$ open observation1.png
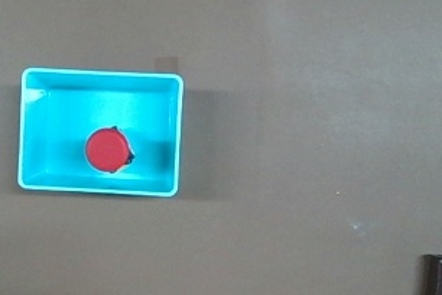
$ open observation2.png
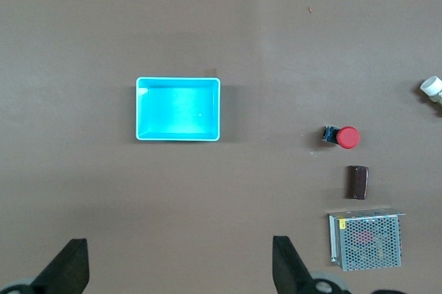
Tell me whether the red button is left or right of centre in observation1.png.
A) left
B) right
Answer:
A
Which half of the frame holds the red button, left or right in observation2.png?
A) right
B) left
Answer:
A
